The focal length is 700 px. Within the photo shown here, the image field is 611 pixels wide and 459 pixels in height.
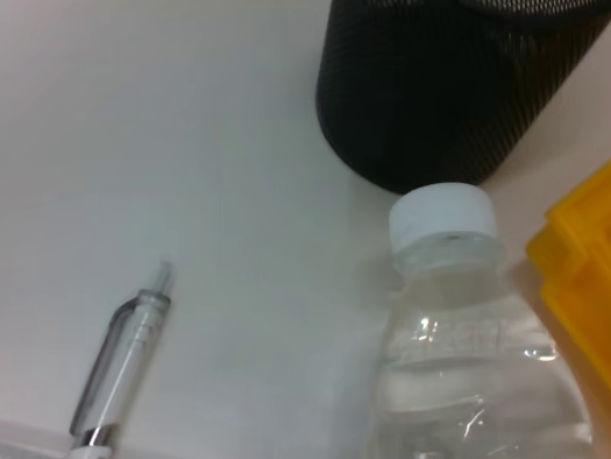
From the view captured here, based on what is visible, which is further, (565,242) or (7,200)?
(7,200)

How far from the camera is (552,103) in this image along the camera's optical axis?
28.0 cm

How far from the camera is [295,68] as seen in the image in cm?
27.5

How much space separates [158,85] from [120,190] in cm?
4.5

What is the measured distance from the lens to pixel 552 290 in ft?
0.709

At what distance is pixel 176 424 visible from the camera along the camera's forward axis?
0.222 metres

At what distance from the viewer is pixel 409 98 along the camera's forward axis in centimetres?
20.8

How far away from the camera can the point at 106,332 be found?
0.231m

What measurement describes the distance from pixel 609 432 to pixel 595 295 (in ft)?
0.199

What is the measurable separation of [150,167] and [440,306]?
0.383 ft

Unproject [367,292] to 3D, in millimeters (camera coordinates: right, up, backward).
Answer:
(21, -22, -244)

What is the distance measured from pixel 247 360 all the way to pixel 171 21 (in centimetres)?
13.6

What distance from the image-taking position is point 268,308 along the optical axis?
23.9cm

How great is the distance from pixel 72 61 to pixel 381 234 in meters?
0.131

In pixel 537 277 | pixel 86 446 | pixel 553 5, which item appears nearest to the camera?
pixel 553 5

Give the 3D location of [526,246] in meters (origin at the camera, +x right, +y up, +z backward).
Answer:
(0.069, -0.005, -0.219)

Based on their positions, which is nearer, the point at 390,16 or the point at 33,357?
the point at 390,16

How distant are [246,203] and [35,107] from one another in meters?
0.083

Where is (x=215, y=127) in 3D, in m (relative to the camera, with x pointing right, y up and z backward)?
(-0.033, 0.038, -0.263)

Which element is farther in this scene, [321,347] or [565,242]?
[321,347]

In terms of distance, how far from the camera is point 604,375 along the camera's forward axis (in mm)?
213

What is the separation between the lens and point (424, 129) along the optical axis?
8.66 inches

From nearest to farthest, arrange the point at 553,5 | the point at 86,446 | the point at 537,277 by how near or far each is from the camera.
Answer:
the point at 553,5
the point at 86,446
the point at 537,277
